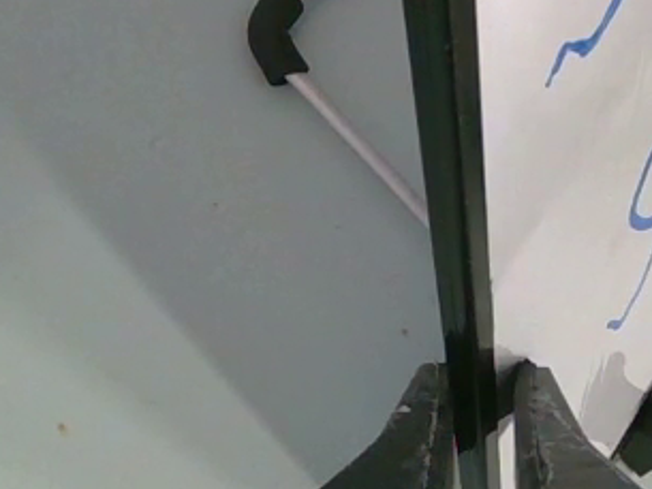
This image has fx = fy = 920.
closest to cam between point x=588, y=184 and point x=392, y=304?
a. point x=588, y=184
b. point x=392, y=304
a
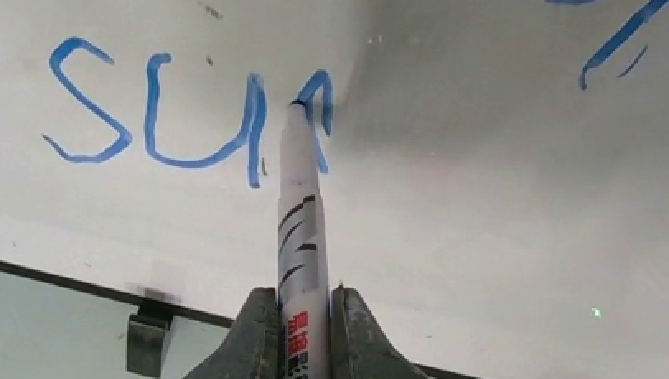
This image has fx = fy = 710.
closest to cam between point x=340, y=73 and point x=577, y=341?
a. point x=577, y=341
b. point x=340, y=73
b
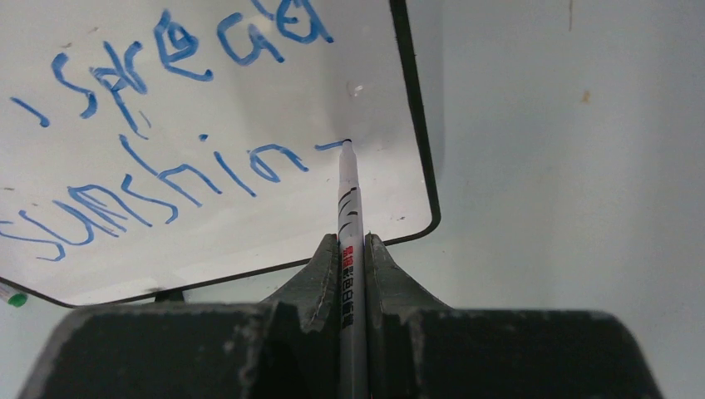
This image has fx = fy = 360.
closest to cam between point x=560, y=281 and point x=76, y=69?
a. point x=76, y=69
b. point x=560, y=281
a
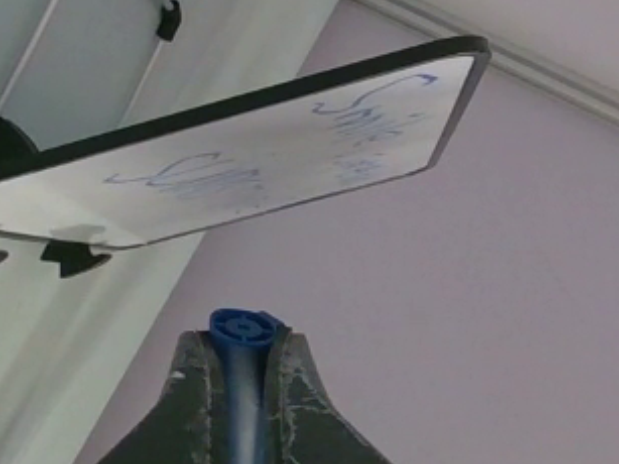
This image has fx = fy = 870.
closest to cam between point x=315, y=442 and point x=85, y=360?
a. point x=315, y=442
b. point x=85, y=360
a
